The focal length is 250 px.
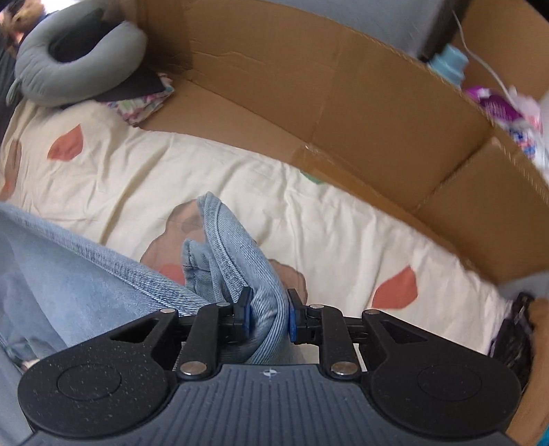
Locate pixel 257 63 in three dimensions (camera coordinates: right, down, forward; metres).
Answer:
(-0.026, -0.258, 0.360)

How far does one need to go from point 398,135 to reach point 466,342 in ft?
1.045

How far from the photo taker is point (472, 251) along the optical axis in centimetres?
32.4

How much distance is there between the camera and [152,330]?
0.249 feet

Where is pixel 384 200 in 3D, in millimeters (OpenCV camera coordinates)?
(176, -36, 387)

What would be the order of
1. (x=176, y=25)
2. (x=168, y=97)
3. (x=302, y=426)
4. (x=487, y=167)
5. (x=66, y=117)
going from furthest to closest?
(x=168, y=97) → (x=176, y=25) → (x=66, y=117) → (x=487, y=167) → (x=302, y=426)

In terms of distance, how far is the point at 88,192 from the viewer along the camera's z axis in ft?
1.037

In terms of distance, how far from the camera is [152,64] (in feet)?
1.602

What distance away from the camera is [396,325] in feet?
0.249

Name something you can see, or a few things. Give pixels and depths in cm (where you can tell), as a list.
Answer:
- denim leg (232, 247)
- cream sheet (309, 212): 34.6 cm
- cardboard wall (343, 102): 32.7 cm
- grey neck pillow (67, 67)

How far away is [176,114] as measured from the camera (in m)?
0.437

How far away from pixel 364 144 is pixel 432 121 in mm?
117

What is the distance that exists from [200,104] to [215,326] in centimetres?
47.6

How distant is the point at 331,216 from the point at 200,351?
1.000 feet

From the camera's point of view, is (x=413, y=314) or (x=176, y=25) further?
(x=176, y=25)

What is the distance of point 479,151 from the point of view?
0.713ft

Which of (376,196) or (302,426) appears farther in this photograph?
(376,196)

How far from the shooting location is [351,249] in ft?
1.081
